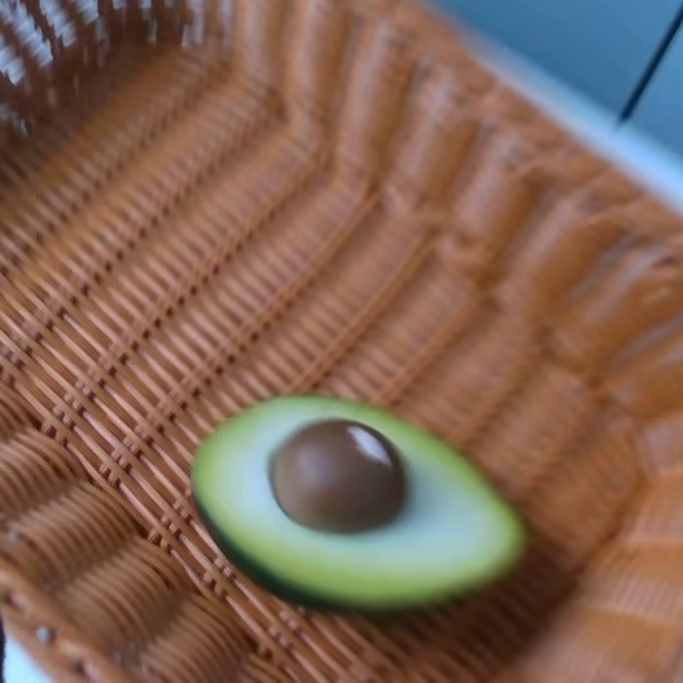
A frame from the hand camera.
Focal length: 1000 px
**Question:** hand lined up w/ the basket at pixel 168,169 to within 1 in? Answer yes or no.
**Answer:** No

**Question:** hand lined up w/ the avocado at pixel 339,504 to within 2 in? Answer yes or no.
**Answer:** No

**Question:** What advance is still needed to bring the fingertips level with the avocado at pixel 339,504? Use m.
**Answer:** About 0.123 m.

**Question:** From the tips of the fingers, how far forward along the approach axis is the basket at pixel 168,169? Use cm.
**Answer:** 23.5 cm or so.

